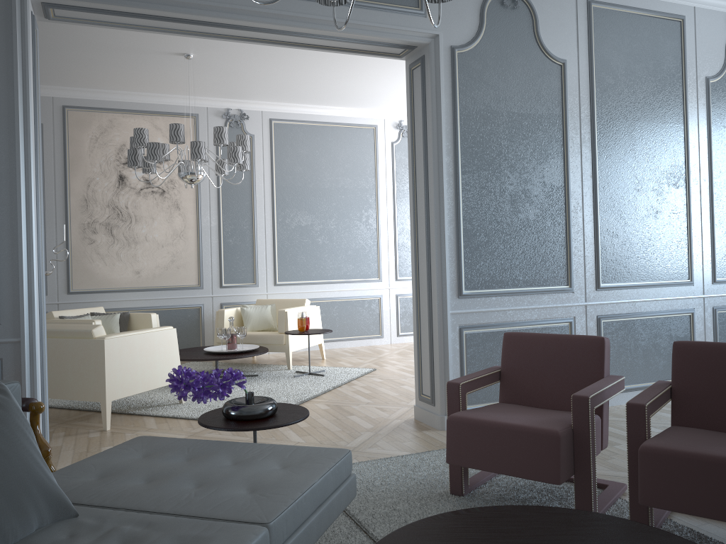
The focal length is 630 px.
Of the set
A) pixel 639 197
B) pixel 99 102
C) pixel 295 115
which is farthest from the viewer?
pixel 295 115

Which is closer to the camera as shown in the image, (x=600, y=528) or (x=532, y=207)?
(x=600, y=528)

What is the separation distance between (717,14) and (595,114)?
4.48ft

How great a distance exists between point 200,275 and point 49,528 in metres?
5.28

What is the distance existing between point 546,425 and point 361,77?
4529 mm

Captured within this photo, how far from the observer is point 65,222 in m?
6.12

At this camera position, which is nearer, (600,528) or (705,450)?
(600,528)

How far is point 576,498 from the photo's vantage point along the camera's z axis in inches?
87.3

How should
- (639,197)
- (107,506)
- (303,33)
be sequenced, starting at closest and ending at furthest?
(107,506), (303,33), (639,197)

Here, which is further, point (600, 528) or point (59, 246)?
point (59, 246)

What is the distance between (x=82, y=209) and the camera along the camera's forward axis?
618cm

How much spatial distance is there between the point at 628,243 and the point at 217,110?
14.6ft

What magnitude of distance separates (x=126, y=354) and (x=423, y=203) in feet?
6.82

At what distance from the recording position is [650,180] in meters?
4.15

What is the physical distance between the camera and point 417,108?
146 inches

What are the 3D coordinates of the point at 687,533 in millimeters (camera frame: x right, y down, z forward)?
(1089, 916, 2110)

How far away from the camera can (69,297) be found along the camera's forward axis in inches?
241

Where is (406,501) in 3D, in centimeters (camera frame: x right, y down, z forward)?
(17, 94, 246)

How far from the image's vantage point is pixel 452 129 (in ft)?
11.8

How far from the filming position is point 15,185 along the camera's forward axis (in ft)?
9.00

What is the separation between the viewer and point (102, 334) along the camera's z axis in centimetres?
391

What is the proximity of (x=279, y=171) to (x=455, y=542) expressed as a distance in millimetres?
5732

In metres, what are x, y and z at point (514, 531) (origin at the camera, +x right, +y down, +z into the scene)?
(0.39, 0.71, 1.64)
